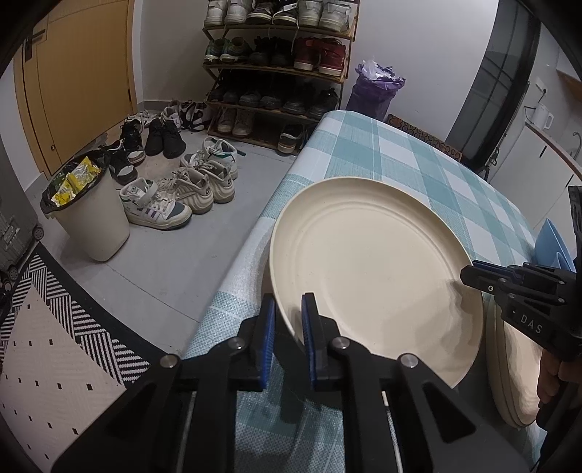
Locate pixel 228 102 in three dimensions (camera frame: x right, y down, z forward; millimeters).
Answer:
(-294, -673, 905)

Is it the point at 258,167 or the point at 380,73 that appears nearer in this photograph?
the point at 380,73

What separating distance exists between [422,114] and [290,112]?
703 mm

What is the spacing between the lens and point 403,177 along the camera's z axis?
28.8 cm

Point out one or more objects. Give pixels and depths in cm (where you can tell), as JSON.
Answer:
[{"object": "waste bin", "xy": [87, 214]}, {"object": "shoe rack", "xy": [276, 64], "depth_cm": 72.5}, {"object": "large cream plate", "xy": [378, 276], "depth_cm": 16.7}, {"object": "blue dish", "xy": [550, 243]}]

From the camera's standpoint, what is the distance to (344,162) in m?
0.274

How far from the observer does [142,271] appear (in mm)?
582

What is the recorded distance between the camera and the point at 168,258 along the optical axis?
629mm

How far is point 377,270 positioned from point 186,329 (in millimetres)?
532

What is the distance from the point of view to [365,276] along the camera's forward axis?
165 millimetres

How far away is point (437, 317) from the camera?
0.494 ft

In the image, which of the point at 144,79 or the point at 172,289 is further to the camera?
the point at 144,79

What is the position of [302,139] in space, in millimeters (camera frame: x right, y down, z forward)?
(65, -509, 1027)

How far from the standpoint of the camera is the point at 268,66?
2.423 ft

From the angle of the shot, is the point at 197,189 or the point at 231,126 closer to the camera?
the point at 197,189

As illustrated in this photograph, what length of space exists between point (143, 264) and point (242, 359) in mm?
690

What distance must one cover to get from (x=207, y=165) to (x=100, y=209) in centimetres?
40.1

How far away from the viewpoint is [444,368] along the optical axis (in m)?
0.114
